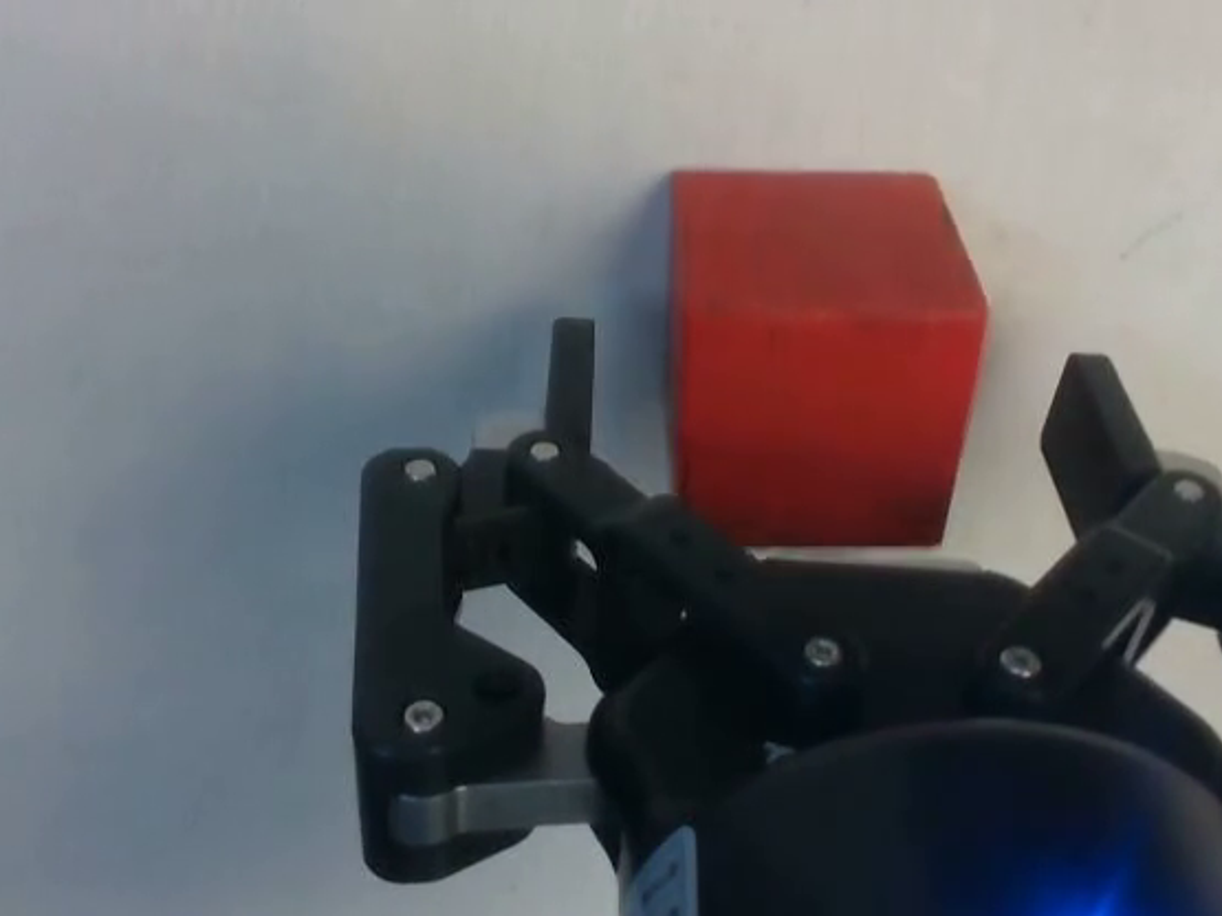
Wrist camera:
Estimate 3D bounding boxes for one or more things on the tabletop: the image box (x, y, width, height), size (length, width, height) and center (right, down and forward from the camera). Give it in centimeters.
red cube: [672, 172, 317, 374], [4.9, 4.9, 5.3], [3.5, -1.9, 24.5] cm

